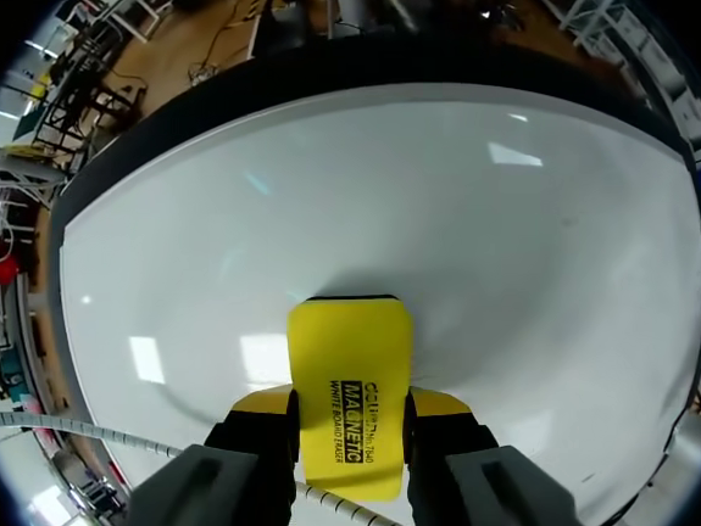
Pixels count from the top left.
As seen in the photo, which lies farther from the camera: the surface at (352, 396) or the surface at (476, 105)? the surface at (476, 105)
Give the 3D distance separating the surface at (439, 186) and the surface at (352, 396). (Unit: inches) 4.1in
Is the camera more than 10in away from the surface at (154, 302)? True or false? false
